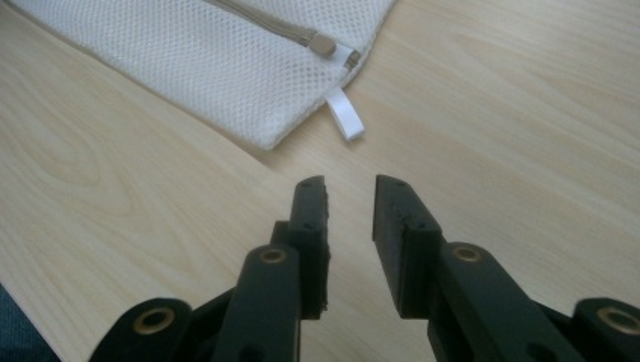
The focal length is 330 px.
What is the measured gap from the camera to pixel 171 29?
217 millimetres

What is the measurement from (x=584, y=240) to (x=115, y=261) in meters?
0.214

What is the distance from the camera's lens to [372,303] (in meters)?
0.140

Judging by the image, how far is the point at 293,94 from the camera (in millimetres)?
181

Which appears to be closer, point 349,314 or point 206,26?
point 349,314

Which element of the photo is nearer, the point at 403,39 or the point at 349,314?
the point at 349,314

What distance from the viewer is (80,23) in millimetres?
228

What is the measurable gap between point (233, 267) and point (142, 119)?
0.108 meters

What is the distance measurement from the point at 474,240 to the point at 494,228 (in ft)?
0.036

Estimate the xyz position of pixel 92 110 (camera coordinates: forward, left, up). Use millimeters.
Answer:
(200, 139, 43)

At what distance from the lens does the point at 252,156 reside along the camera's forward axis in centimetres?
17.5

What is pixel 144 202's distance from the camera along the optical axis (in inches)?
6.66

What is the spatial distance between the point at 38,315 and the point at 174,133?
10.7 cm

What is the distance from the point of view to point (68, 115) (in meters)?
0.200

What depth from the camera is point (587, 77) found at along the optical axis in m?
0.172

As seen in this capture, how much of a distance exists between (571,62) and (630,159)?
60 millimetres

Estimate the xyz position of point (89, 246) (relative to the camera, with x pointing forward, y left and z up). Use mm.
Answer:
(162, 114, -33)

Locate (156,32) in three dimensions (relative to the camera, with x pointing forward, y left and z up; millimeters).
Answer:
(217, 109, 99)

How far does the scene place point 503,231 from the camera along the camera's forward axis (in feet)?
0.477

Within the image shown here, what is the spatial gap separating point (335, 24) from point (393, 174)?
103 millimetres
